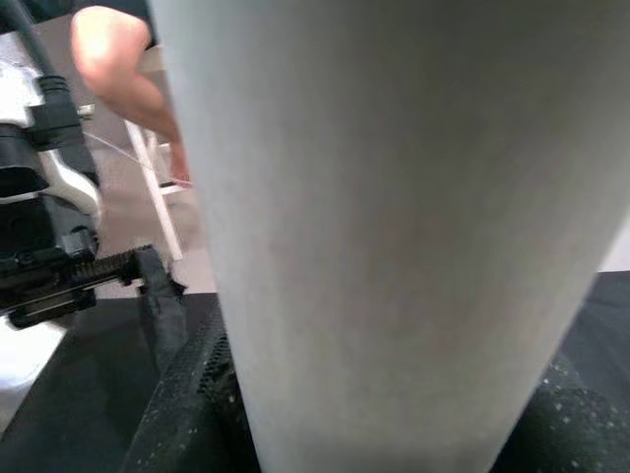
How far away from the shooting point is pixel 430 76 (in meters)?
0.04

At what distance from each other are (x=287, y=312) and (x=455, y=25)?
3.8 centimetres

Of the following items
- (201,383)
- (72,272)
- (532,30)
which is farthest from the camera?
(72,272)

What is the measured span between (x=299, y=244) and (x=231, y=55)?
2.2 cm

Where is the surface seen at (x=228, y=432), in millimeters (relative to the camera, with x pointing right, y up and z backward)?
(-13, -30, -62)

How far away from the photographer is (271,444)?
0.204ft

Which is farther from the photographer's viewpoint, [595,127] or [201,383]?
[201,383]

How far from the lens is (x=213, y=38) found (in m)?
0.04

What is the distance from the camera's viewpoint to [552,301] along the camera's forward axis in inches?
2.06

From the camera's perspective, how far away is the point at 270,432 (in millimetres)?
61

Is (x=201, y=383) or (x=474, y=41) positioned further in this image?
(x=201, y=383)

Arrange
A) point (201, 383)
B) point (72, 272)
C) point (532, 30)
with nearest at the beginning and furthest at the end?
1. point (532, 30)
2. point (201, 383)
3. point (72, 272)

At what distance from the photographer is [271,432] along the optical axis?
61mm

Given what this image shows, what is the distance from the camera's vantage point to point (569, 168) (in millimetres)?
43

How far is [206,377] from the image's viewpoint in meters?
0.06

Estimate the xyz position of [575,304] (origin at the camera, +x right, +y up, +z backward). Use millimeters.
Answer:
(36, -9, -57)

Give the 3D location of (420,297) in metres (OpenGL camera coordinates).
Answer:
(0.013, -0.007, -0.050)

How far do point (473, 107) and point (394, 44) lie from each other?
10 mm

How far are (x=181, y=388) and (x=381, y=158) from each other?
46 mm

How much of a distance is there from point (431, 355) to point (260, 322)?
24 millimetres

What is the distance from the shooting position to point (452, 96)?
4.0cm

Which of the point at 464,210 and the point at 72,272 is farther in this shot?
the point at 72,272
